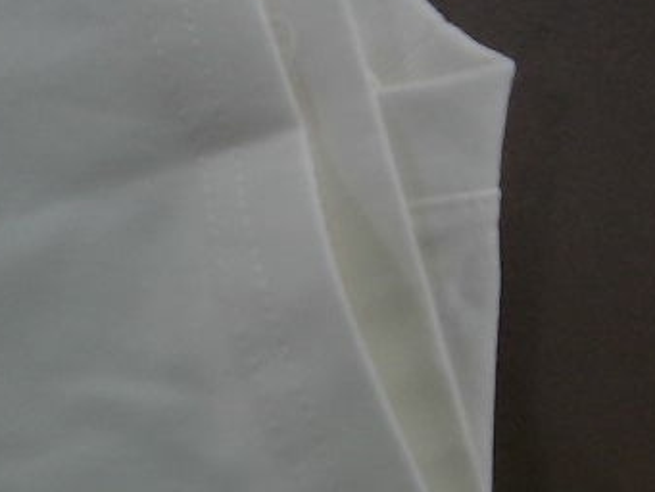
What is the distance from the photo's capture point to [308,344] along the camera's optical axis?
15.6 centimetres

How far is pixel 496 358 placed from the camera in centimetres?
15.7

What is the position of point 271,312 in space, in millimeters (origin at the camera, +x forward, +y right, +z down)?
(156, -10, 12)

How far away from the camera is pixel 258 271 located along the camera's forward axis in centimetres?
15.7

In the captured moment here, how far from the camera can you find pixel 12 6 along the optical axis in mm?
160

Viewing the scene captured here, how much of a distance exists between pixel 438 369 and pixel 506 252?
0.024m

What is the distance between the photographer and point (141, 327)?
155 mm

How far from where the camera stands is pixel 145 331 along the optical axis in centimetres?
15.5

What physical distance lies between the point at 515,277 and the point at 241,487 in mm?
61

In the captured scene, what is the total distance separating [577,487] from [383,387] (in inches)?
1.48

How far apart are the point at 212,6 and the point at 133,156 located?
0.031 meters

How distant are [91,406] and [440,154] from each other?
7.6cm

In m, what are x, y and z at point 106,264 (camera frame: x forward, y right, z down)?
(0.156, -0.039, 0.003)

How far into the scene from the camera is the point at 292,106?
0.524 ft

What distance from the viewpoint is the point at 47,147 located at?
158mm

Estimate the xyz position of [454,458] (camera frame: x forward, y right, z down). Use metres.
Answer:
(0.154, 0.022, 0.037)

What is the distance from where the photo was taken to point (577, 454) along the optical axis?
15.5 cm

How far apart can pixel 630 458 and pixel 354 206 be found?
65 millimetres
